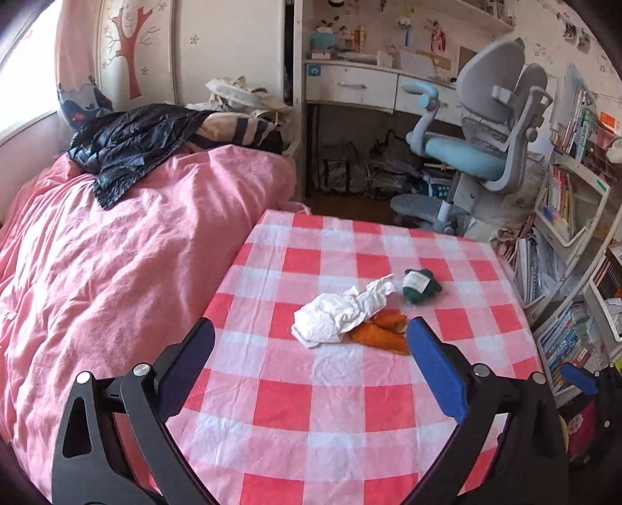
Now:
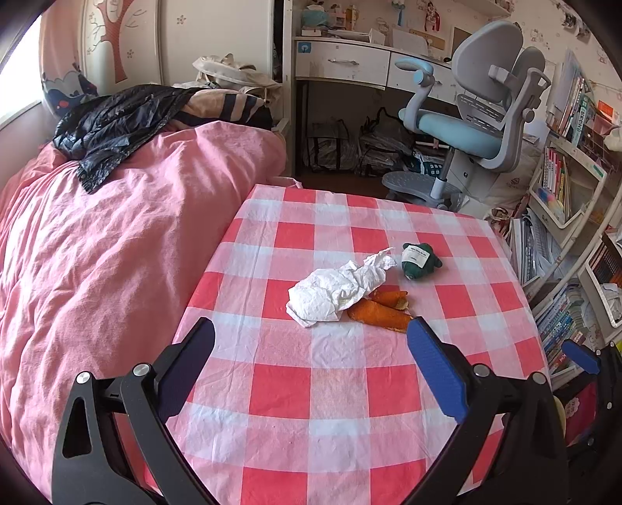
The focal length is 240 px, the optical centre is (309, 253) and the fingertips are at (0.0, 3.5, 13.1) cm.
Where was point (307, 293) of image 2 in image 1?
[311, 316]
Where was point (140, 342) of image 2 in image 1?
[153, 353]
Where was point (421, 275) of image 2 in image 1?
[422, 299]
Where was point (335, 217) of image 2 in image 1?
[341, 243]
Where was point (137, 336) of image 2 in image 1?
[150, 349]
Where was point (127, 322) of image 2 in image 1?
[141, 335]
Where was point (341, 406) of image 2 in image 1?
[339, 420]
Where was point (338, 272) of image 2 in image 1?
[341, 296]
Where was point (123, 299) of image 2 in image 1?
[138, 313]
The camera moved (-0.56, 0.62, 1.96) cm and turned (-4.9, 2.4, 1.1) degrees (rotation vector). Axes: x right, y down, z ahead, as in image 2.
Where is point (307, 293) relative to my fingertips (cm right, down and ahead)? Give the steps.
In image 1: (311, 316)
Lens distortion: small
Corrected for the turn = (311, 316) rotated by (4.9, -2.4, -1.1) degrees = (302, 295)
Shift in x = 302 - 307 = -5 px, too small to triangulate
Depth by eye: about 25.7 cm
Right of the camera = (x - centre x) * depth / focal length = (307 - 309) * 25.7 / 240 = -0.2 cm
Down from the camera = (y - centre y) * depth / focal length = (293 - 253) * 25.7 / 240 = 4.3 cm
Offset = (right, down, depth) - fingertips = (-0.2, 4.3, 25.7) - (0.0, 3.5, 13.1) = (-0.2, 0.8, 12.6) cm
Between the fingers? no
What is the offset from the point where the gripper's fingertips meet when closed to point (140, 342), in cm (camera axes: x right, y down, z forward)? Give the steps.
In image 1: (153, 353)
Lens distortion: too large to triangulate
Depth by eye: about 19.3 cm
Right of the camera: about -17.6 cm
Down from the camera: about 9.4 cm
Offset = (right, down, depth) - fingertips = (-17.6, 9.4, 19.3) - (0.0, 3.5, 13.1) = (-17.6, 5.9, 6.2) cm
Between the fingers? no
